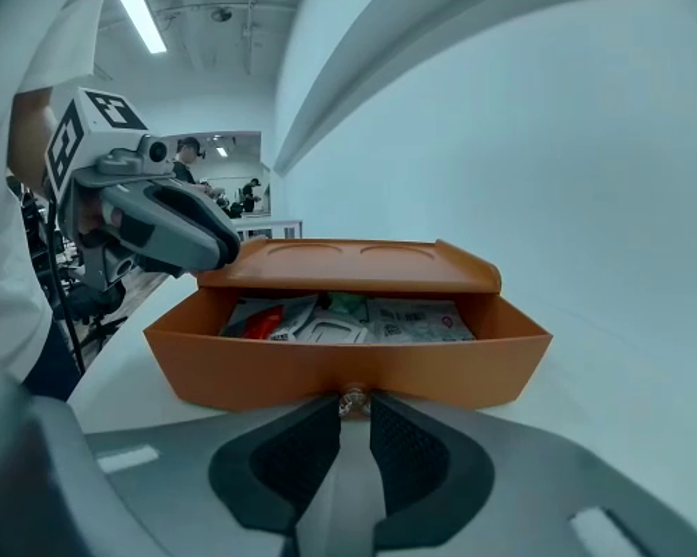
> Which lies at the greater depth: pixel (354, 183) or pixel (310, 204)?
pixel (310, 204)
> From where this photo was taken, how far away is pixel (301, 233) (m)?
~2.160 meters
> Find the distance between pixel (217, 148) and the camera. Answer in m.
~4.452 meters
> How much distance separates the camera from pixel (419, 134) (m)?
~0.511 meters
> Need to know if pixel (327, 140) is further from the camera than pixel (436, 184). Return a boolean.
true
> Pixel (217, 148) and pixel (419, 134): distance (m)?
~6.032 meters
